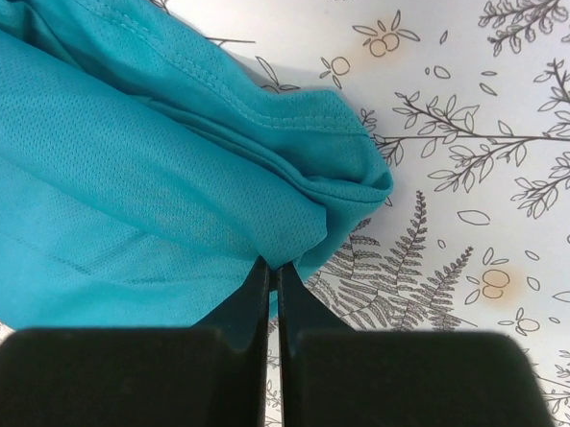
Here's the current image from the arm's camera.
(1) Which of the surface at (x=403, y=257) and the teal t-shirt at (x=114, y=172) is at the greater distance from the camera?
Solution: the surface at (x=403, y=257)
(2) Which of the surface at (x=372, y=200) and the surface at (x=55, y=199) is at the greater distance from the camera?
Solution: the surface at (x=55, y=199)
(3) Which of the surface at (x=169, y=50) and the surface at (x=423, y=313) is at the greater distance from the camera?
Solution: the surface at (x=423, y=313)
